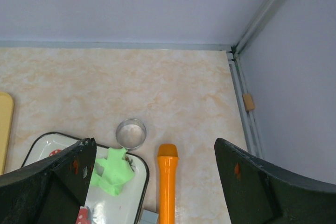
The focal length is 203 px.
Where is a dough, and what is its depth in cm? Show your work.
Pixel: (112, 172)
Edges: (99, 186), (125, 154)
Size in pixels = √((125 − 99)² + (186 − 154)²) = 41 px
Real size ≈ 8.5 cm
Distance from the camera = focal length × real size ÷ size in pixels = 203 × 8.5 ÷ 41 = 42.1 cm
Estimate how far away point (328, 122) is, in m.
0.362
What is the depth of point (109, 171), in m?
0.433
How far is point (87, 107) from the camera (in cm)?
50.1
